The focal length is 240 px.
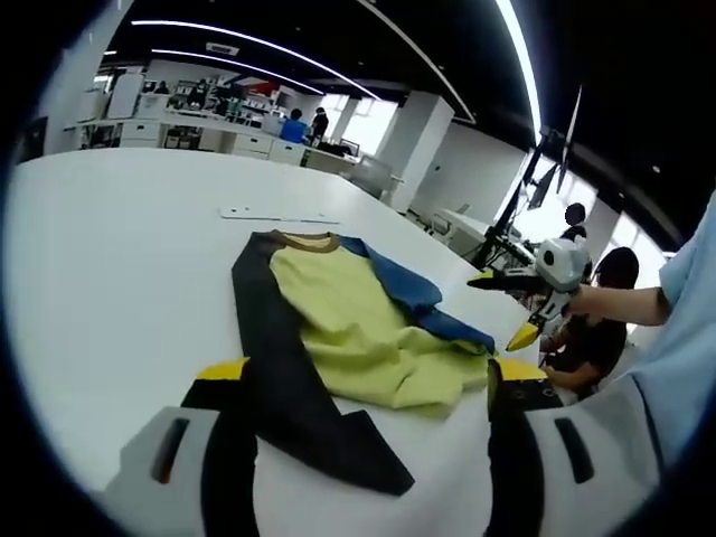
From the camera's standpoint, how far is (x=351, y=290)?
0.343m

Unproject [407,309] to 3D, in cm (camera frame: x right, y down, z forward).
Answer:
(5.9, 7.1, 35.3)

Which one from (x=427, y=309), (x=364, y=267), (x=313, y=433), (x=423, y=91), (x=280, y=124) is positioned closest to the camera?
(x=313, y=433)

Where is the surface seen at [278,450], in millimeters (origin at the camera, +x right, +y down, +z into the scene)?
(-67, 139, 123)

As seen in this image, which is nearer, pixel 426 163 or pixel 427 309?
pixel 427 309

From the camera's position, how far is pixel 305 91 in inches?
222.27

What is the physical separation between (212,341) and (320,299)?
0.457 ft

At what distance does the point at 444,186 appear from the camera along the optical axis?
4859 mm

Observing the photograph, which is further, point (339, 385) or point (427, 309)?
point (427, 309)

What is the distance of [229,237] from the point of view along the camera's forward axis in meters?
0.325

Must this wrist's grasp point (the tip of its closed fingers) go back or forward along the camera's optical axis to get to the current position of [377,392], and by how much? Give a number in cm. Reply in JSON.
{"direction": "forward", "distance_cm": 7.3}

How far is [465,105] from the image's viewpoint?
11.658 feet

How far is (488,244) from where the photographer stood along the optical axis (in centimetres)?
96.9

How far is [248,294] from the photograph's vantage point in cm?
22.3

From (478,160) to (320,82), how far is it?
4.868m

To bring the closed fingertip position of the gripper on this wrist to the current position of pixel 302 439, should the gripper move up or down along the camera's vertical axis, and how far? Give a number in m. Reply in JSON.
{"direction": "down", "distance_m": 0.075}

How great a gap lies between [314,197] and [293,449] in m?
0.658

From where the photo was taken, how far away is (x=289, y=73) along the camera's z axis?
15.438ft

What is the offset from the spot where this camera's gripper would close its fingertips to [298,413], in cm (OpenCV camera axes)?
(-4.9, 6.0, 1.7)

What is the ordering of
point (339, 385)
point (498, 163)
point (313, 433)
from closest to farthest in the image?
point (313, 433) → point (339, 385) → point (498, 163)

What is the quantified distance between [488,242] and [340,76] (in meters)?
5.564

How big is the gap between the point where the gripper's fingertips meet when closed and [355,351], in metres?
0.097

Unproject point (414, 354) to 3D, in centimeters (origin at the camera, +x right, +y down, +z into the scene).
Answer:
(5.5, 11.1, 26.8)

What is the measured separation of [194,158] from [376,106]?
19.353 ft

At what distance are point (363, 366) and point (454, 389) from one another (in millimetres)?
106

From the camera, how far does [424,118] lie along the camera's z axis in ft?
12.359
